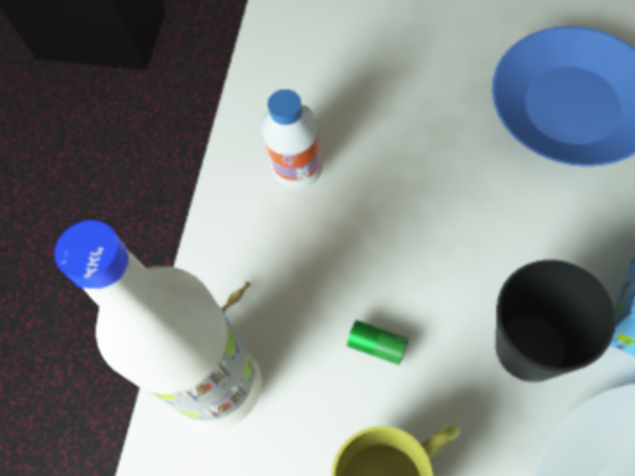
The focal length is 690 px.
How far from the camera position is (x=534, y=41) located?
0.717 metres

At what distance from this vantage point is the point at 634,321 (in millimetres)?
534

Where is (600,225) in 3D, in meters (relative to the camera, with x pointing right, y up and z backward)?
(0.272, 0.012, -0.645)

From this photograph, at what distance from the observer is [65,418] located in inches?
60.89

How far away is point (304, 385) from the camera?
606 mm

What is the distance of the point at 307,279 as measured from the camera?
25.50 inches

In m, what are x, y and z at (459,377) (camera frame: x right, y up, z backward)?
(0.125, -0.122, -0.597)

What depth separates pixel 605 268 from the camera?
62.7 centimetres

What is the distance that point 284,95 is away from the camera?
0.605 metres

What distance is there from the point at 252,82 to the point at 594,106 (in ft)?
1.189

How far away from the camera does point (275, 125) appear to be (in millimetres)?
612
